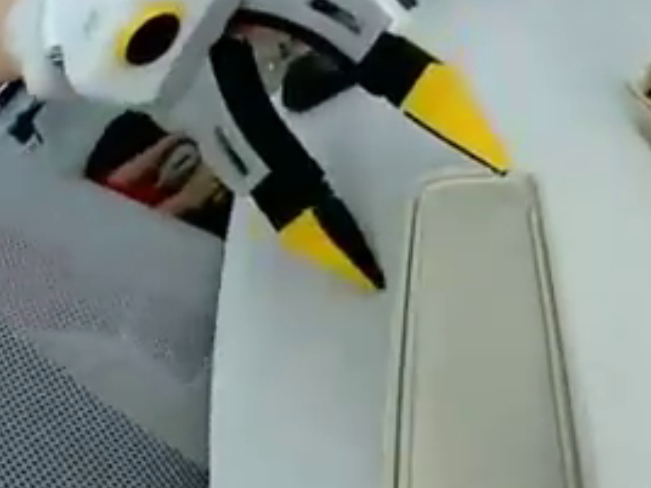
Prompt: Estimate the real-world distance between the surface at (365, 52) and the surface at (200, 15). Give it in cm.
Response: 6 centimetres

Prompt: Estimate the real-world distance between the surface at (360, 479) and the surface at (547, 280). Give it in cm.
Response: 10 centimetres

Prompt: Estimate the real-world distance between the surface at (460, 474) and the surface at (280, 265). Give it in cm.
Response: 19 centimetres

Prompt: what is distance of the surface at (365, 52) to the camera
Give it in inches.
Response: 7 inches

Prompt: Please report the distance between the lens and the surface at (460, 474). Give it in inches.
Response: 5 inches

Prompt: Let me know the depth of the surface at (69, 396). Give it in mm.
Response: 239 millimetres

